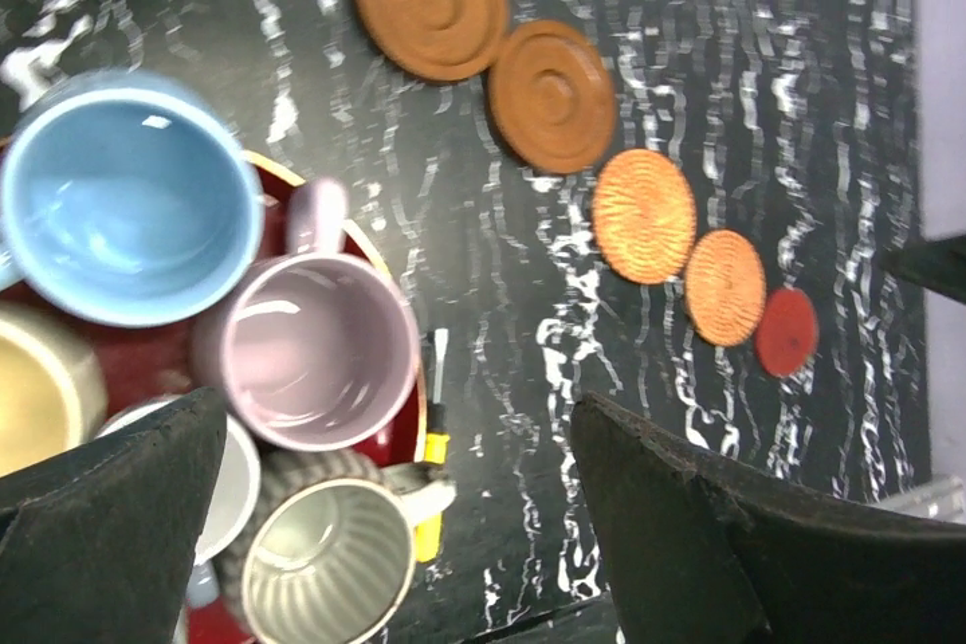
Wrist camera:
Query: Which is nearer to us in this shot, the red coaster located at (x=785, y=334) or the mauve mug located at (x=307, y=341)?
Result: mauve mug
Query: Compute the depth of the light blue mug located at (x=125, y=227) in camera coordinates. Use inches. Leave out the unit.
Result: 11.5
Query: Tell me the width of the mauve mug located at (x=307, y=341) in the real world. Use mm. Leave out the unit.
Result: 93
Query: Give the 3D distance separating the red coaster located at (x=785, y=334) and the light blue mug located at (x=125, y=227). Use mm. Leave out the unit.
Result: 559
